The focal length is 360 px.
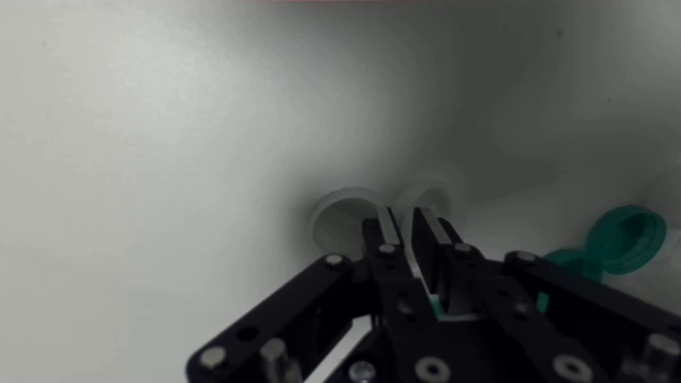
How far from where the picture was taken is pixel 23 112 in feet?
0.466

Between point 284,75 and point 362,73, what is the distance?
0.109 ft

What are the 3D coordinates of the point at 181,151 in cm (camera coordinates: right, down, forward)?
(-6.6, -1.7, 15.6)

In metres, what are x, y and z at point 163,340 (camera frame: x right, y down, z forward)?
(-0.091, 0.079, 0.193)

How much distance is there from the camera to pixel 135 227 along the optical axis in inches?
6.56

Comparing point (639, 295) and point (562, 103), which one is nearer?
point (562, 103)

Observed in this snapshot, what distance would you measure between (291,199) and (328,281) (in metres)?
0.070

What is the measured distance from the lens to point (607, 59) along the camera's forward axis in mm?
169

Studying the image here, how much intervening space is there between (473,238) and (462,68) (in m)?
0.090

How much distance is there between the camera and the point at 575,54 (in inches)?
6.54

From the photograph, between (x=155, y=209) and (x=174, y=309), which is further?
(x=174, y=309)

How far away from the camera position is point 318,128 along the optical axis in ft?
0.530

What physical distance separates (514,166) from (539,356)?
130 mm

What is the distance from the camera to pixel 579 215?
0.202 metres

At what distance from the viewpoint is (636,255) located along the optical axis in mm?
213

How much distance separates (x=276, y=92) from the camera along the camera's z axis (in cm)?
15.3
